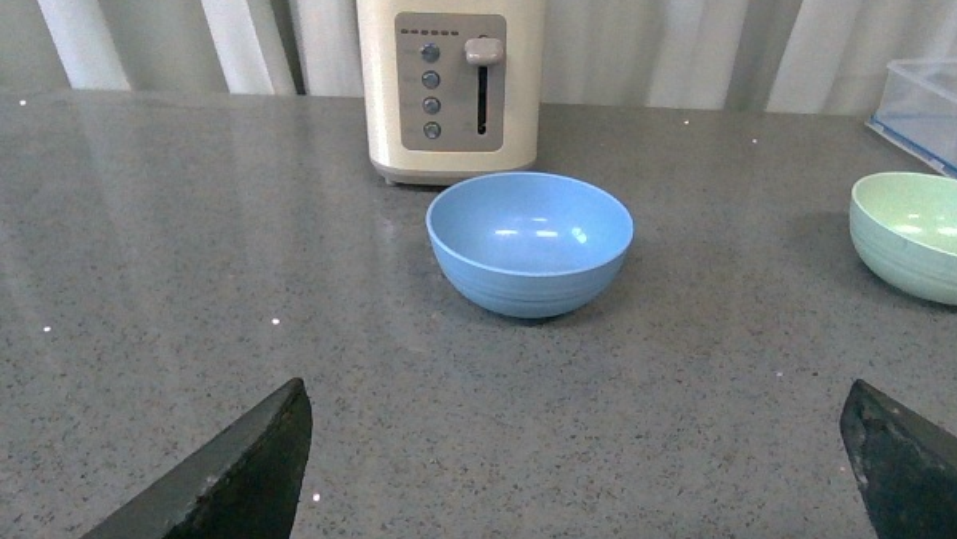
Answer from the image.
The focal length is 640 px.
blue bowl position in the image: (528, 240)
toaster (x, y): (451, 58)
